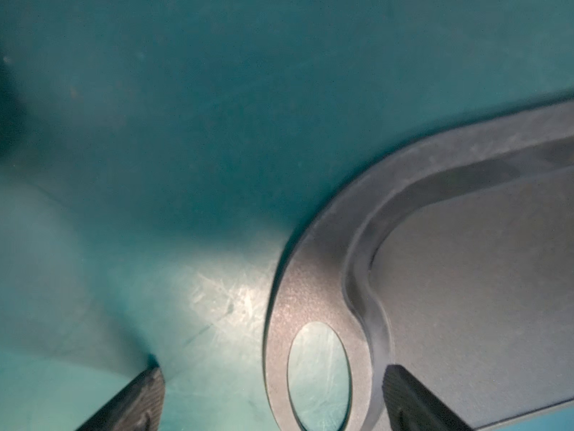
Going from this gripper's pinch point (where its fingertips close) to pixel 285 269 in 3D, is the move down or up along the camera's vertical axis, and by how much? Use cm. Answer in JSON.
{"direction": "up", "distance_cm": 3.9}

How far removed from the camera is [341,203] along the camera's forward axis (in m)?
0.071

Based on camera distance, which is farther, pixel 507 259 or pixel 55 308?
pixel 507 259

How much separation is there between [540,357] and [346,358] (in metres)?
0.113

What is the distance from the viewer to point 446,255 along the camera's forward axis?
0.088 m

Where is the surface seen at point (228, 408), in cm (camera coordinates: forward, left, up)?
(10.7, 2.7, -8.4)

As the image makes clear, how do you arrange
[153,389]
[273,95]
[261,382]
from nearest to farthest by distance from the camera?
[273,95]
[153,389]
[261,382]

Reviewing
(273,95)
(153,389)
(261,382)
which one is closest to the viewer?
(273,95)

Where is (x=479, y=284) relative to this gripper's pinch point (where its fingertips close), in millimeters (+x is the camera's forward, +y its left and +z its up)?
(6, -81, 29)

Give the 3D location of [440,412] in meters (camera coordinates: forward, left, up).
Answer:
(0.066, -0.042, -0.051)

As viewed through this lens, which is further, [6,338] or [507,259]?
[507,259]

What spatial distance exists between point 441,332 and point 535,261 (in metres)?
0.044

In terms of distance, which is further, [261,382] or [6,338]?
[261,382]

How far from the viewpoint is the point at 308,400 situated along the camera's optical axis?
0.369 ft

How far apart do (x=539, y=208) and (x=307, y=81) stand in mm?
91

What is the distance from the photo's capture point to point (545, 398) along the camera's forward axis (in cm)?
15.0

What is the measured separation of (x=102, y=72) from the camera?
0.049m

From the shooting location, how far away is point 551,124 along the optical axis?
74 millimetres

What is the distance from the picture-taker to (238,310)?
0.082 m

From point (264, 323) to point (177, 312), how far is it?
3.1 centimetres

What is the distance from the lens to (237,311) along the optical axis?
0.082 m

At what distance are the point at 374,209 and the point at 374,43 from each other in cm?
3.9

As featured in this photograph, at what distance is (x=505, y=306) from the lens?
108mm

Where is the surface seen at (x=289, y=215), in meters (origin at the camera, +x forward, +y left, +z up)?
(0.071, 0.000, 0.000)

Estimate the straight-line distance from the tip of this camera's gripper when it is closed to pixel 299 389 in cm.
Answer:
2.6

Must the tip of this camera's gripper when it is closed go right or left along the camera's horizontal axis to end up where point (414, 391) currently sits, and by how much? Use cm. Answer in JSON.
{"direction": "right", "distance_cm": 4.4}
